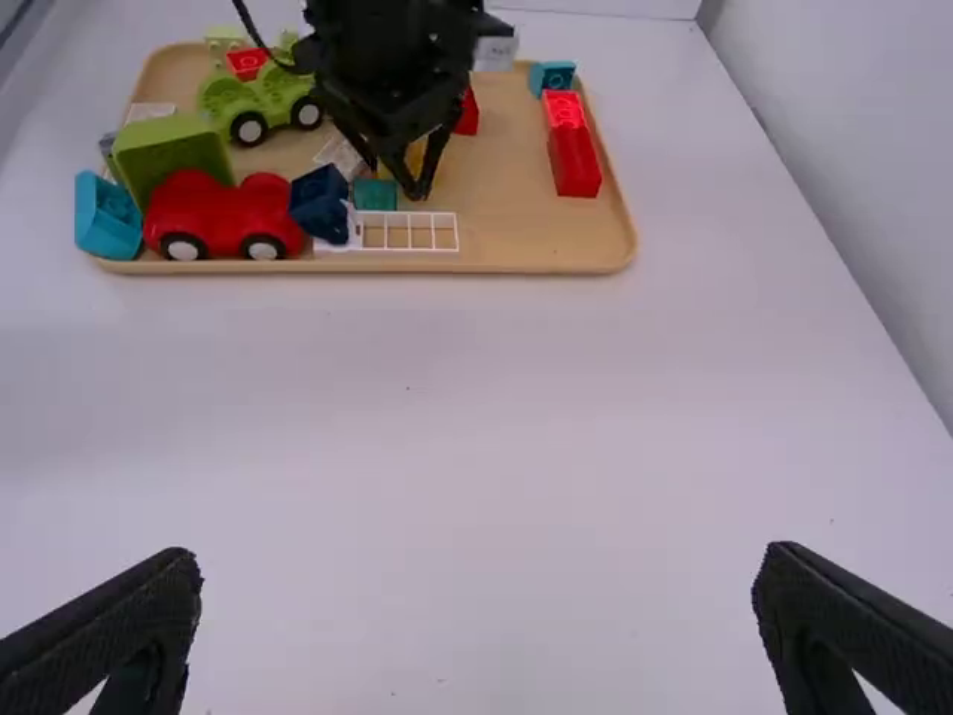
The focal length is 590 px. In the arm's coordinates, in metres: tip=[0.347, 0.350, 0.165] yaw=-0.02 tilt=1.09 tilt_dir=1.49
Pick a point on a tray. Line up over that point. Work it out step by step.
Tray: at (521, 240)
Where the gripper would land: (427, 713)
Error right in the picture: about 0.053 m
Error up in the picture: about 0.298 m
Picture right, in the arm's axes = (cos(yaw), sin(yaw)) = (cos(-0.02), sin(-0.02)) = (1.000, -0.020)
Picture up, in the arm's axes = (-sin(yaw), cos(yaw)) = (0.020, 1.000)
Move = error right * picture right + error up * picture up = 0.053 * (1.000, -0.020) + 0.298 * (0.020, 1.000) = (0.059, 0.297) m
New position = tip + move = (0.347, 0.350) + (0.059, 0.297) = (0.406, 0.647) m
Distance to move = sqrt(0.059^2 + 0.297^2) = 0.303 m
Lined up before moving (within 0.02 m)? 0.303 >= 0.02, so no
